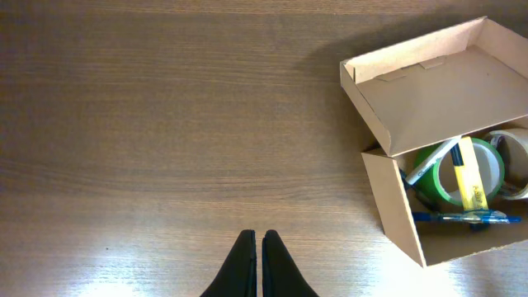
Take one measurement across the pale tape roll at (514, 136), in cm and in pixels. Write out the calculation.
True size ≈ 8.8 cm
Edges: (506, 129), (506, 198)
Apparent size = 198 − 129 = 69 px
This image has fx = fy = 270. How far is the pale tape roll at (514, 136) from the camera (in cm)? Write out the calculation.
Depth = focal length × true size ÷ apparent size = 270 × 8.8 ÷ 69 = 34.4 cm
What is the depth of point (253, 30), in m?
0.39
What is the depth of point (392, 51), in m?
0.36
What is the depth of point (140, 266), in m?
0.41
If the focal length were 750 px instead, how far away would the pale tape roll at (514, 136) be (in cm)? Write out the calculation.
Depth = focal length × true size ÷ apparent size = 750 × 8.8 ÷ 69 = 95.7 cm
